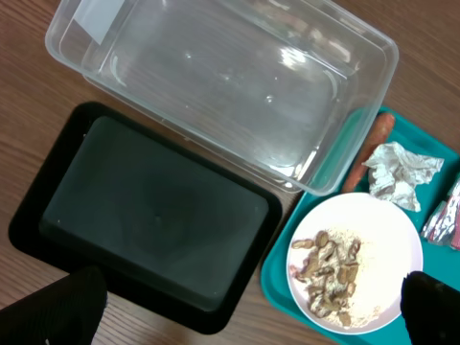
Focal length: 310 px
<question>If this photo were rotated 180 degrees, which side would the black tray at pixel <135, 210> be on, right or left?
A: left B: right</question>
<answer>B</answer>
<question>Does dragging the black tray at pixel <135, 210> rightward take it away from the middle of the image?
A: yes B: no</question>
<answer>B</answer>
